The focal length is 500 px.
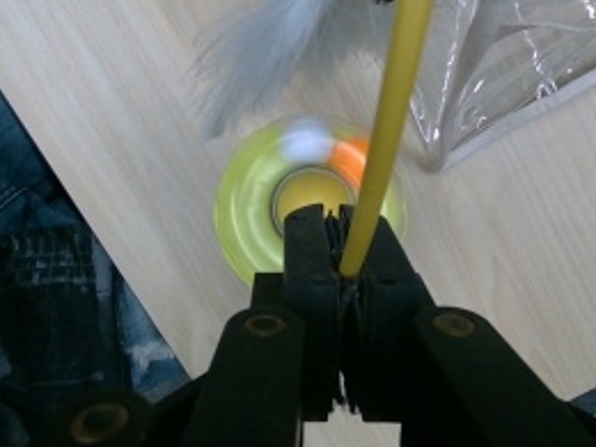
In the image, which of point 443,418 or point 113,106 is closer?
point 443,418

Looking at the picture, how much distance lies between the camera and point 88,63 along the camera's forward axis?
0.349 meters

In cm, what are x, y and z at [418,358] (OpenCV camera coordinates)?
(1.7, 2.0, 7.3)

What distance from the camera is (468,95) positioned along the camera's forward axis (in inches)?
14.22

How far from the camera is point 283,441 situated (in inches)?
2.09

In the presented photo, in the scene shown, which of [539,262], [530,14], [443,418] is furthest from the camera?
[539,262]

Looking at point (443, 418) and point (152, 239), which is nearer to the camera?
point (443, 418)

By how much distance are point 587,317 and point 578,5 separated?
236 millimetres

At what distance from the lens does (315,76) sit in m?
0.355

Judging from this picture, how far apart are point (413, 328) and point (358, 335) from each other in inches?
0.48

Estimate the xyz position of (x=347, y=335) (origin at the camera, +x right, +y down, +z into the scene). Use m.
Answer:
(0.009, 0.020, 0.088)

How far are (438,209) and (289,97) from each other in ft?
0.459

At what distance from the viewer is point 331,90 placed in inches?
14.09

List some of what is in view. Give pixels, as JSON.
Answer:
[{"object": "thin yellow wand", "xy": [388, 102]}]

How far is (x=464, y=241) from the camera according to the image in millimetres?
385

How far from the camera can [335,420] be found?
16.37 inches

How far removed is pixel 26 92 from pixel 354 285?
13.80 inches

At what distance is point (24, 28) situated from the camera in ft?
1.124
